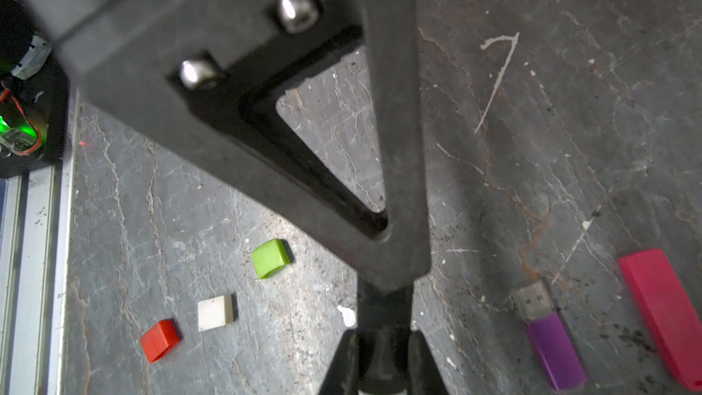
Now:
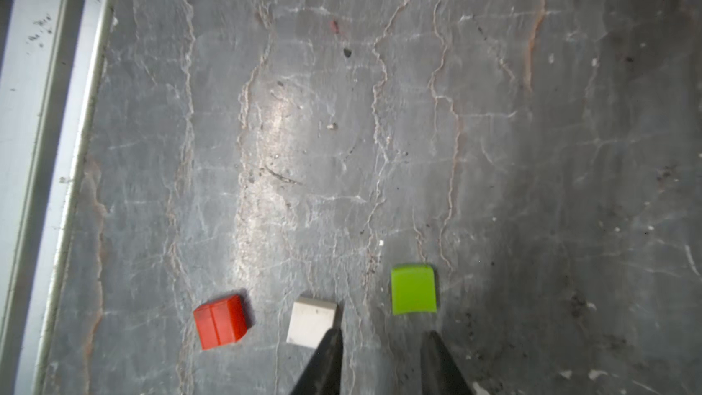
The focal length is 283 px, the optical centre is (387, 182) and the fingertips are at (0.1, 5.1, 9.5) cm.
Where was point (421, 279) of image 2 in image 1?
[269, 248]
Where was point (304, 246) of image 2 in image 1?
[202, 266]
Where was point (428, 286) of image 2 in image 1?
[274, 251]
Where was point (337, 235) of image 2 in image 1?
[220, 249]
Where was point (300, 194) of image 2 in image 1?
[192, 235]
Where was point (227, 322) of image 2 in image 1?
[162, 337]
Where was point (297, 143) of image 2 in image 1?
[183, 206]
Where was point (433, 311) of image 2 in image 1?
[288, 267]
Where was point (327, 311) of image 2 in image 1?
[219, 298]
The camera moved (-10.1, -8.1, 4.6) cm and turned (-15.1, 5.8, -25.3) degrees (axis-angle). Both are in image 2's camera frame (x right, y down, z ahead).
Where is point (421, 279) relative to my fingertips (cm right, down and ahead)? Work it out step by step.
Match in image 1: (269, 248)
Lens distortion: small
With the camera's turn undone = (269, 248) rotated by (15.1, -5.8, 25.3) degrees = (233, 110)
Parallax in x = 233 - 421 = -188 px
Pixels from centre = 233 - 387 = -154 px
Depth = (focal length · move right - pixels from centre · move ahead) / parallax = (283 · (-10.1) - (-154) · 4.6) / (-188) = (-2858.3 - (-708.4)) / (-188) = -2149.9 / (-188) = 11.4 cm
Right of the camera ≈ 1.4 cm
Down from the camera ≈ 3.6 cm
From the fingertips = (right, down, depth) - fingertips = (1.4, 3.6, 11.4) - (0.1, 5.1, 9.5) = (1.3, -1.5, 1.9) cm
Between the fingers? no
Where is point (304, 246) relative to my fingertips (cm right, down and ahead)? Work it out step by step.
Match in image 1: (202, 266)
Lens distortion: small
With the camera's turn undone = (202, 266) rotated by (15.1, -5.8, 25.3) degrees = (156, 96)
Parallax in y = 96 - 246 = -150 px
Pixels from centre = 96 - 182 = -86 px
Depth = (focal length · move down - pixels from centre · move ahead) / parallax = (283 · (-8.1) - (-86) · 4.6) / (-150) = (-2292.3 - (-395.6)) / (-150) = -1896.7 / (-150) = 12.6 cm
Right of the camera ≈ -3.7 cm
Down from the camera ≈ 2.6 cm
From the fingertips = (right, down, depth) - fingertips = (-3.7, 2.6, 12.6) - (0.1, 5.1, 9.5) = (-3.8, -2.5, 3.1) cm
Between the fingers? no
